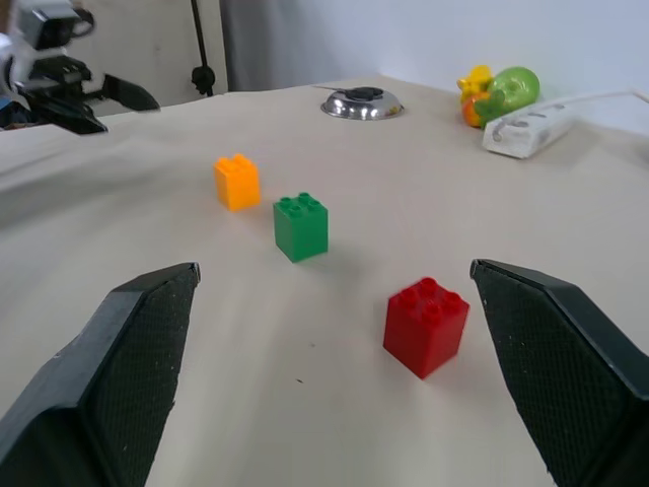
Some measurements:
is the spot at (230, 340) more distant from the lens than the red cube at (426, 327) Yes.
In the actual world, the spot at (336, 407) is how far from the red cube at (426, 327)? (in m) 0.062m.
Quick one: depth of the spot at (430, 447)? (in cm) 18.3cm.
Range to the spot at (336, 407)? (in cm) 20.3cm.
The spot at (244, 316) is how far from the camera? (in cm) 26.1cm.
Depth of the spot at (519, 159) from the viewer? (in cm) 48.7cm.
